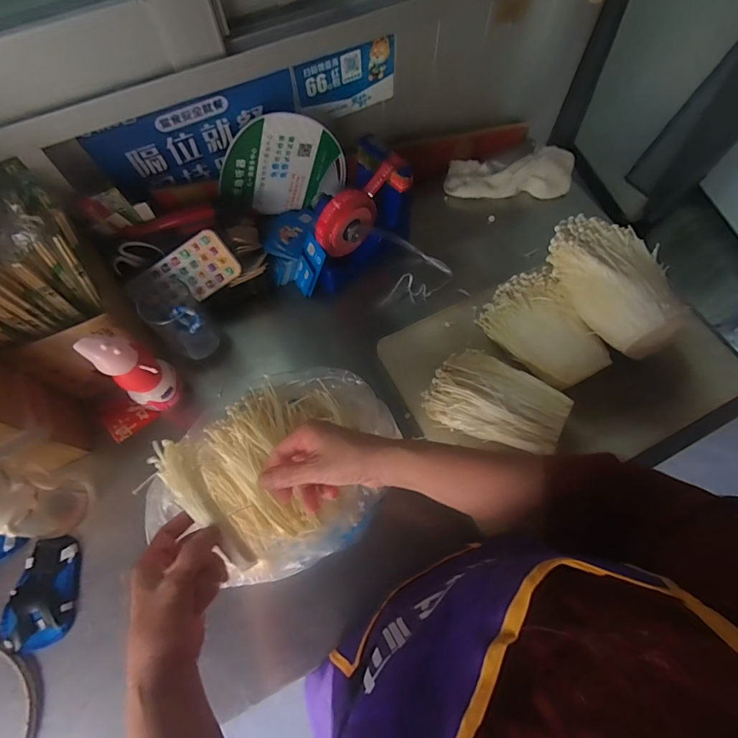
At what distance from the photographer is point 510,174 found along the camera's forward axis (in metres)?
0.714

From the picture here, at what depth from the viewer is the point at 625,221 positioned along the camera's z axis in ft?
4.744

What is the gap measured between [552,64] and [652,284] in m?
0.448

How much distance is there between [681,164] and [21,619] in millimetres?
1742

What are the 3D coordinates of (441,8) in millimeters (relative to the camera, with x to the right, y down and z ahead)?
(98, -488, 563)

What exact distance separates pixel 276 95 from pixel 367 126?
0.533 feet

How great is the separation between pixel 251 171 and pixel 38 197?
25.5cm

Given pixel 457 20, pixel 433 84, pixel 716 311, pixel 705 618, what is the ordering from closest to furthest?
pixel 705 618 → pixel 457 20 → pixel 433 84 → pixel 716 311

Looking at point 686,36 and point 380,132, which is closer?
point 380,132

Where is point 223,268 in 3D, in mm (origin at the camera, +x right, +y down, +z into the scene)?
(-208, -144, 595)

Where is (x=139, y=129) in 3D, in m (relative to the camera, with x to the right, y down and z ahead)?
(-0.287, -0.299, 0.519)

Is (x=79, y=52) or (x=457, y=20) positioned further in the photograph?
(x=457, y=20)

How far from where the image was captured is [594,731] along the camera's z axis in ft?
0.614

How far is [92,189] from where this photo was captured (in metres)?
0.542

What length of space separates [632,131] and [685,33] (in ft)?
0.806

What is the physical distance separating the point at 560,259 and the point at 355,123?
0.389m

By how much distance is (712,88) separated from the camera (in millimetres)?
1092

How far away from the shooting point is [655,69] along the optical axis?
47.57 inches

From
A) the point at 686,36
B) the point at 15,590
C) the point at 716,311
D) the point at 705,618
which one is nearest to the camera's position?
the point at 705,618

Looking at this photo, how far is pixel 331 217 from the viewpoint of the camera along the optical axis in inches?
23.00

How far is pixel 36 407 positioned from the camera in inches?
19.75

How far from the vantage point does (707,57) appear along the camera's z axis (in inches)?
42.20

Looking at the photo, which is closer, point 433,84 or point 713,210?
point 433,84
